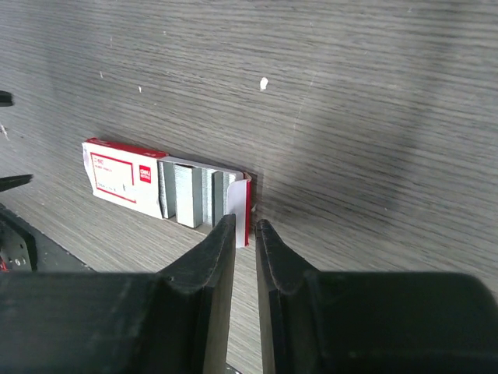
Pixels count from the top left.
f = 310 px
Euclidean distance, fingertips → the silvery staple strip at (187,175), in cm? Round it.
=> roughly 4 cm
